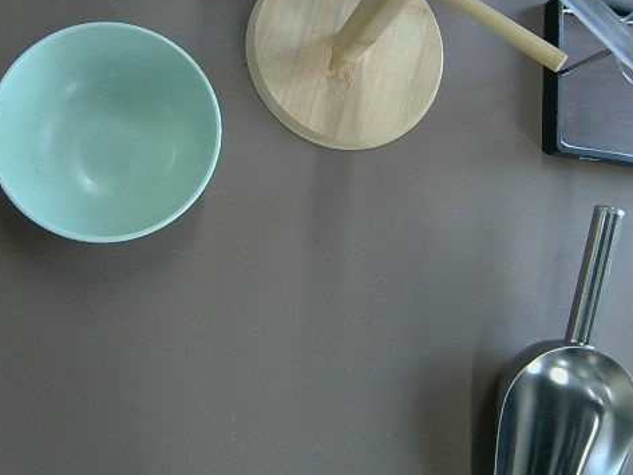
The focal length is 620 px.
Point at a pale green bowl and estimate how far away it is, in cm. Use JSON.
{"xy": [106, 114], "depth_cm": 41.2}
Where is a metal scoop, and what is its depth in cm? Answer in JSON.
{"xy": [569, 408], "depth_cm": 41.8}
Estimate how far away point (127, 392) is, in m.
0.394
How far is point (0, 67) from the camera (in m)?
0.418
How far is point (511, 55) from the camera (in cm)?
49.1
